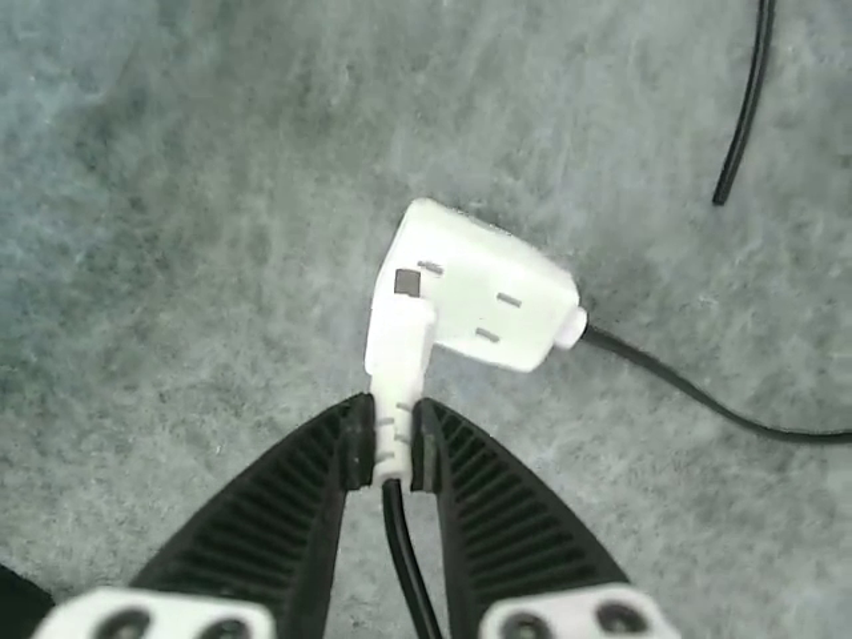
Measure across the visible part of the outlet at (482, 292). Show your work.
True size: about 5.7 cm
Edges: (389, 252), (580, 334)
Size in pixels = sqrt((580 - 389)^2 + (334 - 252)^2) = 208 px
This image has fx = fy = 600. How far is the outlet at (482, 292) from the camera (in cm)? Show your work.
Depth = focal length * true size / size in pixels = 600 * 5.7 / 208 = 16.4 cm
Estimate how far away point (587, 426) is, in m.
0.193
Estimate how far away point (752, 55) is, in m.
0.144
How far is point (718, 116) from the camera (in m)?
0.150
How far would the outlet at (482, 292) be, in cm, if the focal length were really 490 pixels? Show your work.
Depth = focal length * true size / size in pixels = 490 * 5.7 / 208 = 13.4 cm
